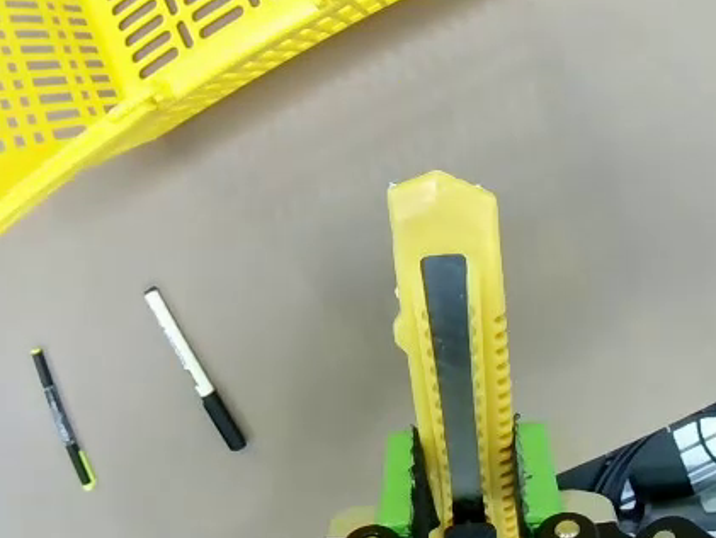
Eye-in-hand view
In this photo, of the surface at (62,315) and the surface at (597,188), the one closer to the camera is the surface at (597,188).
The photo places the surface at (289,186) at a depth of 40.9 cm.
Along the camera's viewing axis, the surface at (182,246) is 43.3 cm out.
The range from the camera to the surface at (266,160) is 40.8 cm.
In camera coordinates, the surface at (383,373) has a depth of 42.9 cm.
